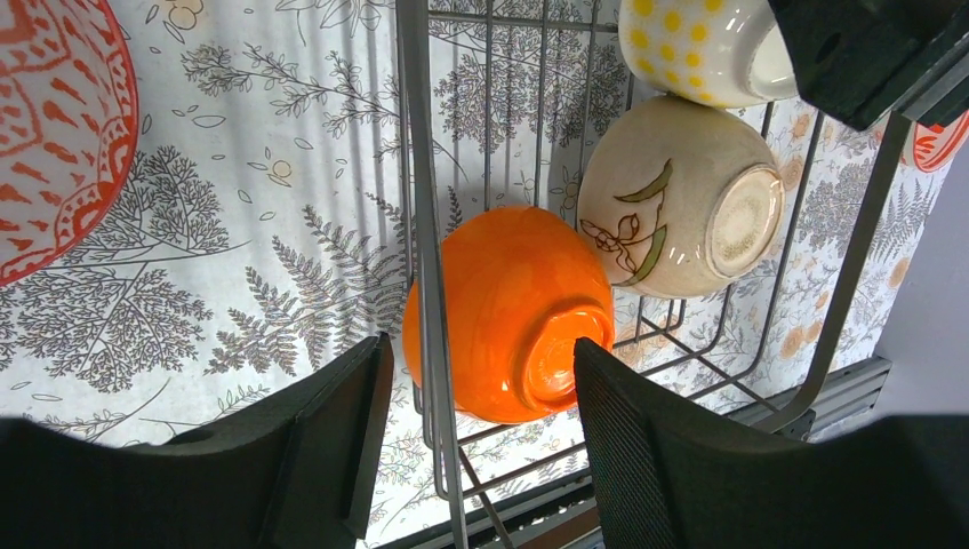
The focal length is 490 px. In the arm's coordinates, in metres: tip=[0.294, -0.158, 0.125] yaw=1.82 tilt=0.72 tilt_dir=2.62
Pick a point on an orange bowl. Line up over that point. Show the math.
Orange bowl: pixel (514, 315)
Going straight down, the gripper lands at: (361, 242)
Error right in the image ≈ 0.041 m
Error up in the image ≈ -0.018 m
Image right, in the arm's axes = (cos(yaw), sin(yaw)) = (cos(1.82), sin(1.82)) = (-0.247, 0.969)
Image up, in the arm's axes = (-sin(yaw), cos(yaw)) = (-0.969, -0.247)
Move = error right × image right + error up × image up = 0.041 × (-0.247, 0.969) + (-0.018) × (-0.969, -0.247) = (0.007, 0.044) m
Goal = tip + move = (0.294, -0.158) + (0.007, 0.044) = (0.301, -0.114) m
Length of the move = √(0.007² + 0.044²) = 0.045 m
Lined up before moving (within 0.02 m)? 0.045 ≥ 0.02, so no
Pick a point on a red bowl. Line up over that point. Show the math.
Red bowl: pixel (46, 127)
Going straight down, the gripper lands at: (361, 242)
Error right in the image ≈ -0.103 m
Error up in the image ≈ 0.060 m
Image right, in the arm's axes = (cos(yaw), sin(yaw)) = (cos(1.82), sin(1.82)) = (-0.247, 0.969)
Image up, in the arm's axes = (-sin(yaw), cos(yaw)) = (-0.969, -0.247)
Move = error right × image right + error up × image up = -0.103 × (-0.247, 0.969) + 0.060 × (-0.969, -0.247) = (-0.033, -0.115) m
Goal = tip + move = (0.294, -0.158) + (-0.033, -0.115) = (0.261, -0.273) m
Length of the move = √((-0.033)² + (-0.115)²) = 0.120 m
Lined up before moving (within 0.02 m)? 0.120 ≥ 0.02, so no
